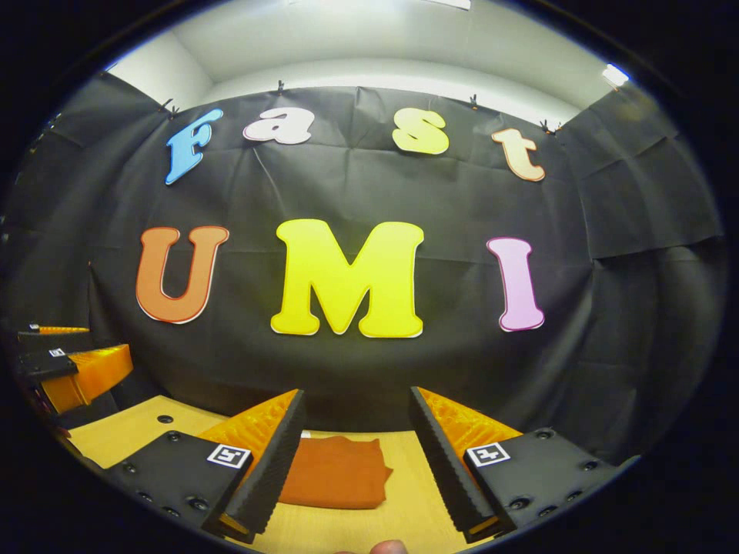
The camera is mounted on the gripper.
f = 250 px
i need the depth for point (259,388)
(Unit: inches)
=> Close to 19.4 inches.
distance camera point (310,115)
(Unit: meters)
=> The camera is 0.682 meters from point (310,115).
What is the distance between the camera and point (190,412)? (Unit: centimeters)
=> About 47.4 centimeters.
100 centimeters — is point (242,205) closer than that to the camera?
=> yes
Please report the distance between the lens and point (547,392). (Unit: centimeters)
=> 57.4 centimeters or so.
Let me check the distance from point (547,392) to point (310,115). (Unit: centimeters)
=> It comes to 135.3 centimeters.
